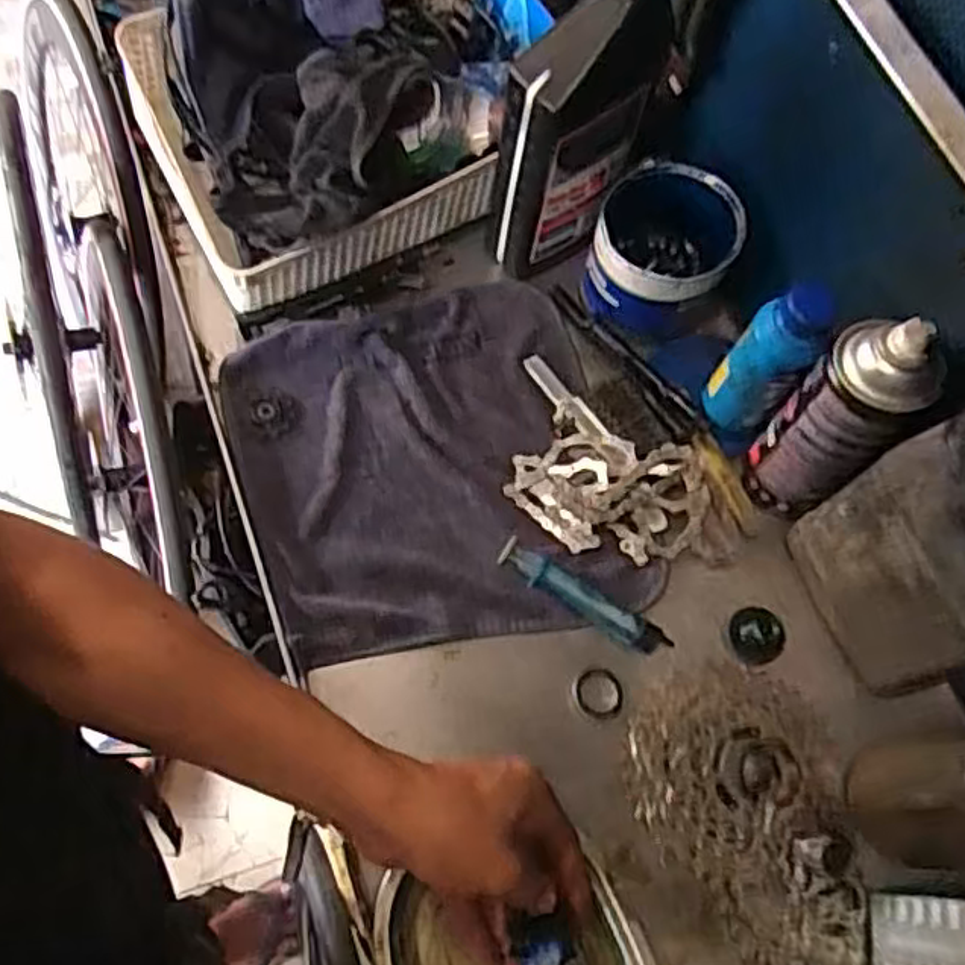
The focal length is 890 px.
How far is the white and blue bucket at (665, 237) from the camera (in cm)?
68.9
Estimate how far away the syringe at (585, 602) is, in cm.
62.2
